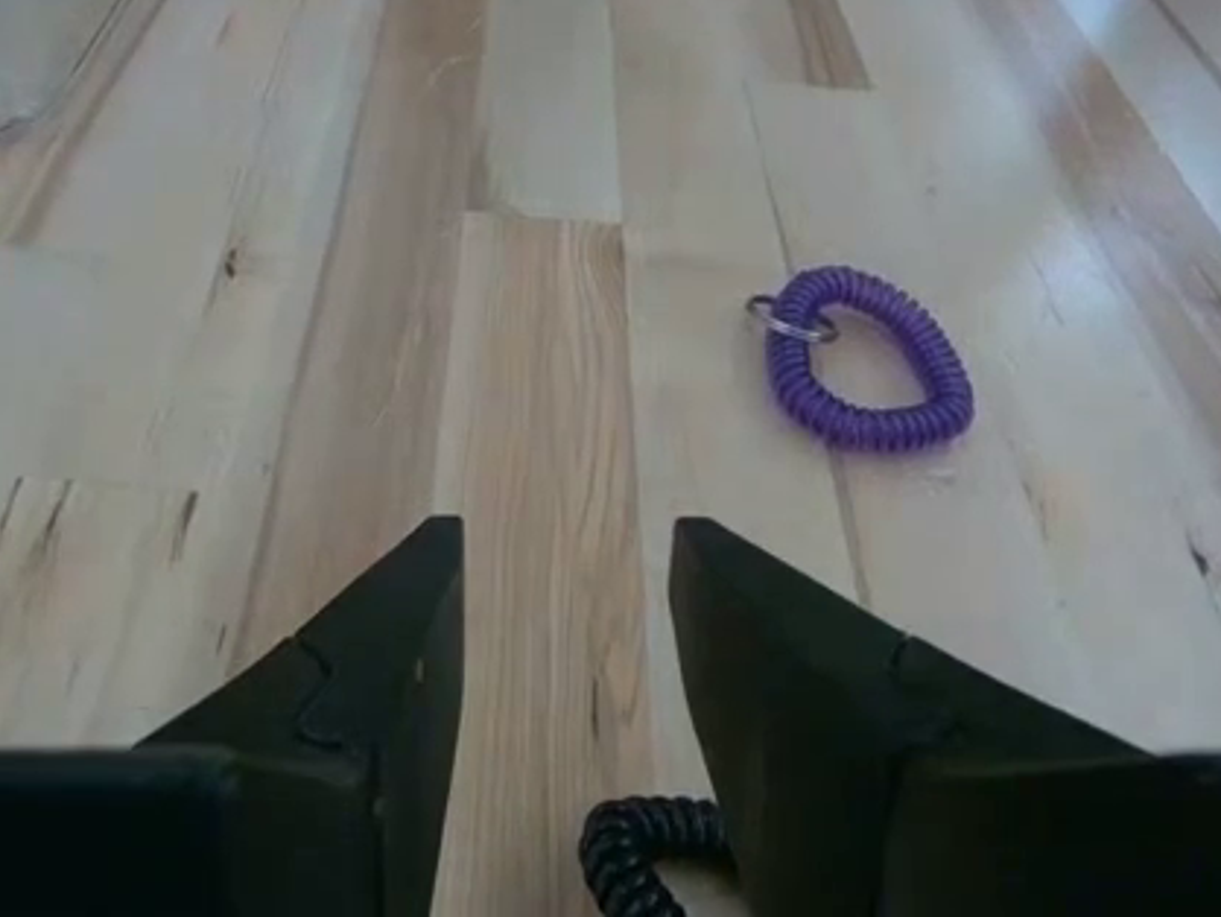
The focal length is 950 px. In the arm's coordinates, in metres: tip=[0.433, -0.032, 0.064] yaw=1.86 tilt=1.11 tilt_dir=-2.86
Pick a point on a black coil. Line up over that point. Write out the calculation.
Black coil: at (641, 827)
Going straight down, the gripper lands at: (545, 801)
Gap right in the image ≈ 0.014 m
Gap up in the image ≈ -0.008 m
Image right, in the arm's axes = (cos(yaw), sin(yaw)) = (cos(1.86), sin(1.86)) = (-0.285, 0.958)
Image up, in the arm's axes = (-sin(yaw), cos(yaw)) = (-0.958, -0.285)
Move = gap right × image right + gap up × image up = 0.014 × (-0.285, 0.958) + (-0.008) × (-0.958, -0.285) = (0.004, 0.016) m
New position = tip + move = (0.433, -0.032) + (0.004, 0.016) = (0.437, -0.016) m
Length of the move = √(0.004² + 0.016²) = 0.016 m
Lined up already (within 0.02 m)? 0.016 < 0.02, so yes
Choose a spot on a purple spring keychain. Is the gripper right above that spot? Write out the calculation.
Purple spring keychain: at (901, 430)
Going straight down, the gripper lands at: (545, 801)
Gap right in the image ≈ 0.082 m
Gap up in the image ≈ 0.078 m
Image right, in the arm's axes = (cos(yaw), sin(yaw)) = (cos(1.86), sin(1.86)) = (-0.285, 0.958)
Image up, in the arm's axes = (-sin(yaw), cos(yaw)) = (-0.958, -0.285)
Move = gap right × image right + gap up × image up = 0.082 × (-0.285, 0.958) + 0.078 × (-0.958, -0.285) = (-0.098, 0.056) m
New position = tip + move = (0.433, -0.032) + (-0.098, 0.056) = (0.335, 0.024) m
Length of the move = √((-0.098)² + 0.056²) = 0.113 m
Lined up (within 0.02 m)? 0.113 ≥ 0.02, so no
